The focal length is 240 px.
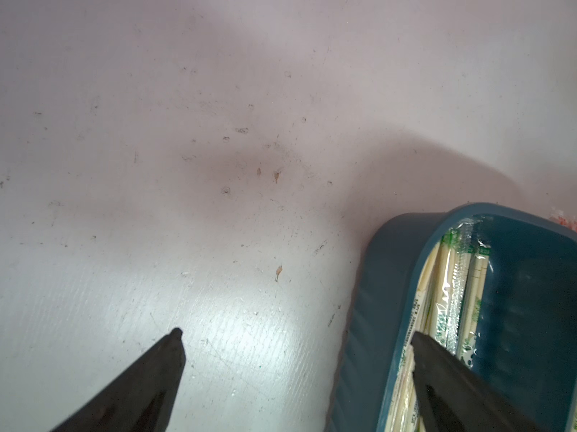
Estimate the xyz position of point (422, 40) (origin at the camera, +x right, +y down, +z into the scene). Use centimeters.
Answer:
(10.3, -12.7, 18.3)

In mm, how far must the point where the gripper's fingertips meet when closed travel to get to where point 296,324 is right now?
82

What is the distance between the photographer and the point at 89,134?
13.4cm

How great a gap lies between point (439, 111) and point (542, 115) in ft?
0.402

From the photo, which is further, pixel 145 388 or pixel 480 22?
pixel 480 22

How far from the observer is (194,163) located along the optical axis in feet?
0.486

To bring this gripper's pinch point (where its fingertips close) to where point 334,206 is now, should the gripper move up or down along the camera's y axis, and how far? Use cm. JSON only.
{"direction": "up", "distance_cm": 5.6}

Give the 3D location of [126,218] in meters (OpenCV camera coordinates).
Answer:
(-0.094, 0.001, 0.142)

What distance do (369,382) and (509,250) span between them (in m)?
0.162

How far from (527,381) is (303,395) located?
0.184 metres

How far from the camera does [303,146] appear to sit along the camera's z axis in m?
0.165

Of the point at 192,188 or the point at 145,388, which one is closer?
the point at 145,388

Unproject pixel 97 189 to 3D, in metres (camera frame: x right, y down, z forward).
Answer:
(-0.107, -0.014, 0.137)

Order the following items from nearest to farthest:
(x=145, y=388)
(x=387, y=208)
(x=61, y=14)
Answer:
(x=145, y=388) < (x=61, y=14) < (x=387, y=208)

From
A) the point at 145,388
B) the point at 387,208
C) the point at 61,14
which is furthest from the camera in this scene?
the point at 387,208

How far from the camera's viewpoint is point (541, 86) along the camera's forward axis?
0.219m

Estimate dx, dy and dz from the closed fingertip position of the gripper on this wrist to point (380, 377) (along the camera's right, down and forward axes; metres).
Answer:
(0.049, 0.034, 0.037)

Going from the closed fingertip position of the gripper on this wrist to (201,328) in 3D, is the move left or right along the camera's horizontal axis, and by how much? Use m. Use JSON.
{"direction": "left", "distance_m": 0.058}

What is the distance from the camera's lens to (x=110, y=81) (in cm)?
13.4

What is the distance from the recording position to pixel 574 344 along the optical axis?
0.176 metres

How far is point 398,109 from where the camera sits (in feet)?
0.595

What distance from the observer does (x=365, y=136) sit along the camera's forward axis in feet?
0.578

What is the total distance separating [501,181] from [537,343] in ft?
0.423

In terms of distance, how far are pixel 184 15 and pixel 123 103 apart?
2.35 inches

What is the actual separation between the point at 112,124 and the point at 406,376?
9.97 inches

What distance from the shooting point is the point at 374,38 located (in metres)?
0.172

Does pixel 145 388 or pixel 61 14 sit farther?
pixel 61 14
